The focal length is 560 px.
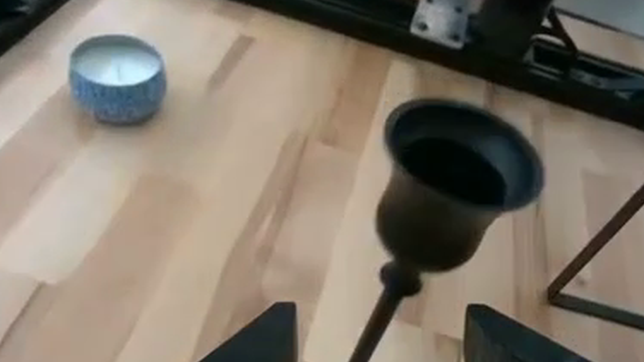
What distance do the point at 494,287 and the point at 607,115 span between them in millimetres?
255

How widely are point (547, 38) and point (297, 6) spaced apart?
0.244 metres

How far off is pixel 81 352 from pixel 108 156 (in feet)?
0.456

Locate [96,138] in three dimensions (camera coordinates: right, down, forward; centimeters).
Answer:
(-15.0, -2.8, 37.6)

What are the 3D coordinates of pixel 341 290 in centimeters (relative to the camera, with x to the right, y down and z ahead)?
(1.2, 6.5, 32.6)

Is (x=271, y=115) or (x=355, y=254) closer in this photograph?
(x=355, y=254)

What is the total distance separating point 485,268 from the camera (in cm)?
36.0

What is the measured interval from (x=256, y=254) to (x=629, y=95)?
376 millimetres

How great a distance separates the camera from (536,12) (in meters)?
0.476

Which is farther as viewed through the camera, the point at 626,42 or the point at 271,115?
the point at 626,42

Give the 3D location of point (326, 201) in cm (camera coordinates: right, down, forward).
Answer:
(0.3, 1.4, 37.5)

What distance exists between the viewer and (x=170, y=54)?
0.454 metres

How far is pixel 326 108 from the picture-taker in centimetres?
44.4

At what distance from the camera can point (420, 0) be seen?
543mm

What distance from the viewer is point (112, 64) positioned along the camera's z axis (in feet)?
1.234

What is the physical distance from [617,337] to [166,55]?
384 mm

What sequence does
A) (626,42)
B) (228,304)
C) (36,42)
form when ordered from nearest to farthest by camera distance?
(228,304), (36,42), (626,42)

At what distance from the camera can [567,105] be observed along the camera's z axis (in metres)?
0.513

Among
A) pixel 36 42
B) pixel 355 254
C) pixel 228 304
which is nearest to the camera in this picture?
pixel 228 304

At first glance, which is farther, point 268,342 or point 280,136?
point 280,136

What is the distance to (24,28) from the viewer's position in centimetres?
43.0

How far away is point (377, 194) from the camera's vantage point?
388 mm

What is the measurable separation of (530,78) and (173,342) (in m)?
0.389
